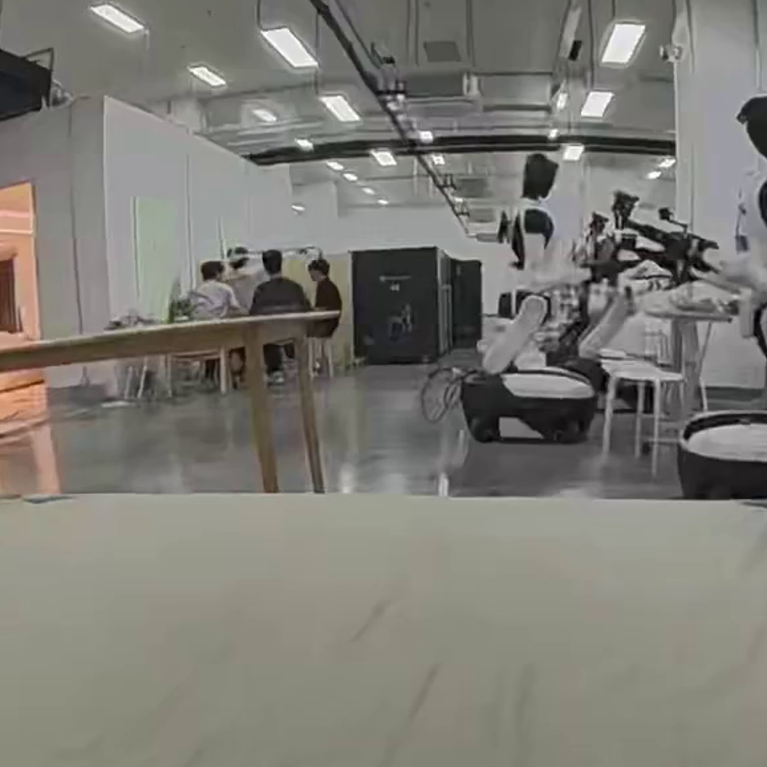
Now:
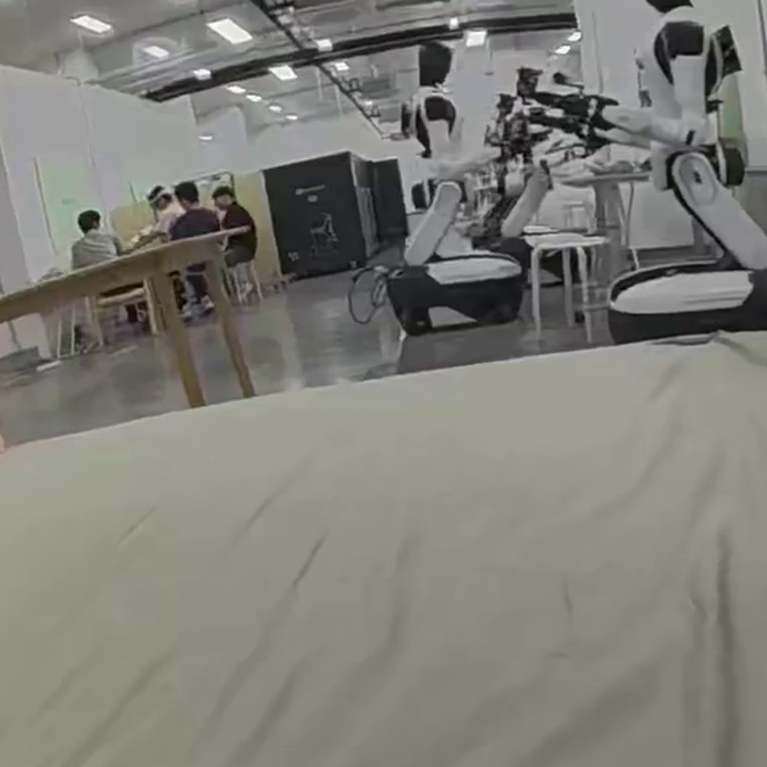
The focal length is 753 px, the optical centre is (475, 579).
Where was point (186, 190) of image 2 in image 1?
[272, 257]
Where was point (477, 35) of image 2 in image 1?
[574, 149]
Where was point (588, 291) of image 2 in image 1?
[658, 424]
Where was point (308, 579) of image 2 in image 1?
[423, 714]
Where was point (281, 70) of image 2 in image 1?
[381, 155]
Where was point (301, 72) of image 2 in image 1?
[400, 159]
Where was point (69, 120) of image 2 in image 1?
[172, 166]
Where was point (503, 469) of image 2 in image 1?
[610, 624]
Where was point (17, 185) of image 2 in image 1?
[114, 220]
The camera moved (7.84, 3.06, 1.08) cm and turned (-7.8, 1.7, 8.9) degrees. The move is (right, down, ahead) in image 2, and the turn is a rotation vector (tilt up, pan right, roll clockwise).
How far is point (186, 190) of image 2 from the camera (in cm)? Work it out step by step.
In image 1: (272, 257)
Lens distortion: too large to triangulate
Depth by eye ≈ 585.7 cm
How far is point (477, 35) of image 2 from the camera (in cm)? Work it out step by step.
In image 1: (574, 149)
Lens distortion: too large to triangulate
Depth by eye ≈ 665.8 cm
